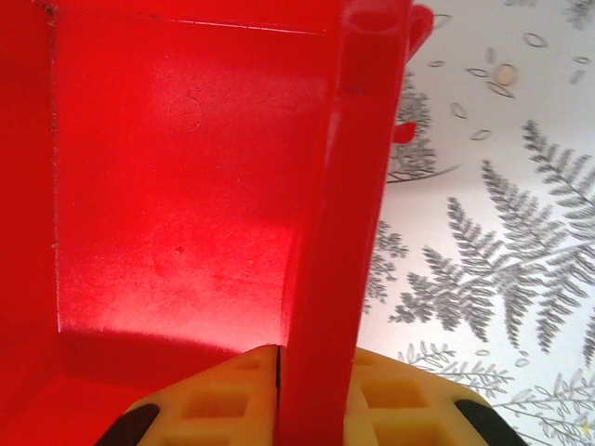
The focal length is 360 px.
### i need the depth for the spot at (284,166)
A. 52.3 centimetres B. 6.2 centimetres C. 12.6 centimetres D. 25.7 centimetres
C

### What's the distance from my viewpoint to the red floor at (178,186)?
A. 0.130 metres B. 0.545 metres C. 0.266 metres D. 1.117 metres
A

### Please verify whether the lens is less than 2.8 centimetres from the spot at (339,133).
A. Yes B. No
B

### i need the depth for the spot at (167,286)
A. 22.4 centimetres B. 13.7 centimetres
B

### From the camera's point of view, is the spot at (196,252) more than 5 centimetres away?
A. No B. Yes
B

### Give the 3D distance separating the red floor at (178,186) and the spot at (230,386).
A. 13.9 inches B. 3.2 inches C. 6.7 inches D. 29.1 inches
B

